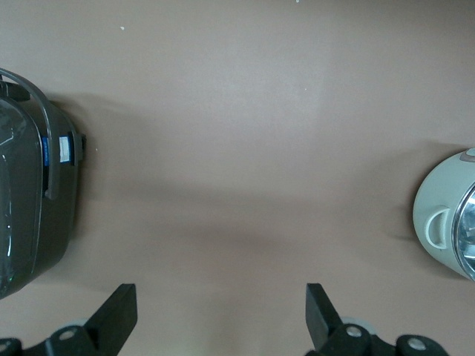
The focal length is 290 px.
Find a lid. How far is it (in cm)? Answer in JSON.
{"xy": [20, 148], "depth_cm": 43.0}
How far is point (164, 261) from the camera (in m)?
0.625
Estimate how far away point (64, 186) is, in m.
0.514
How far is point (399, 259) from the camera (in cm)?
61.1
